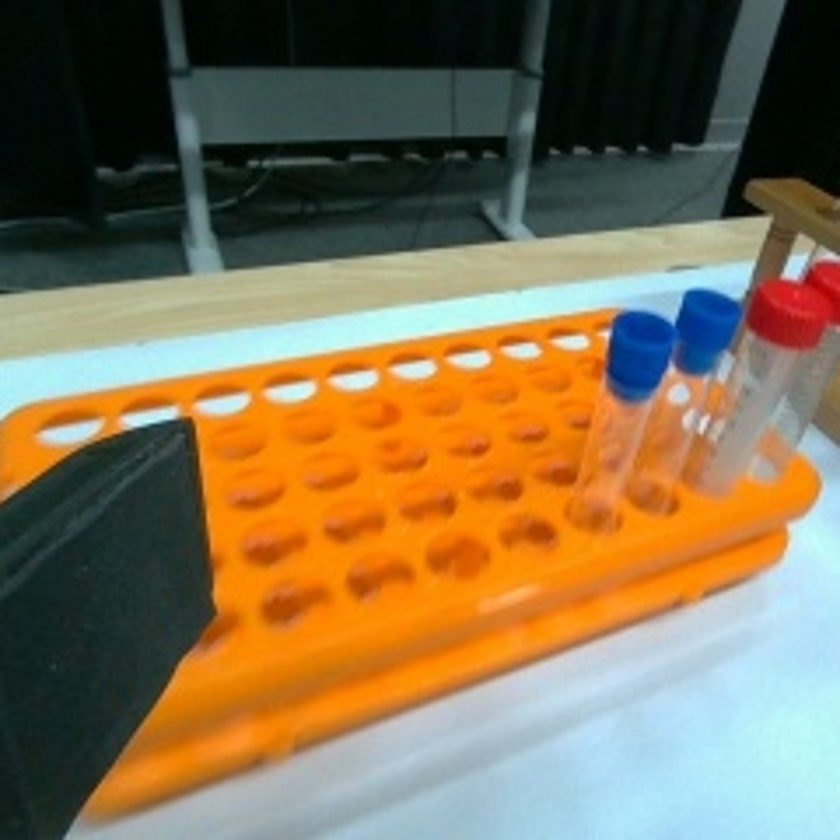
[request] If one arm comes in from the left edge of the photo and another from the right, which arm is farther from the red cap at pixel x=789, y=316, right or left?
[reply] left
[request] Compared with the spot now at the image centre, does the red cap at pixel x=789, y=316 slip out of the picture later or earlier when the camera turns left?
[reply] earlier
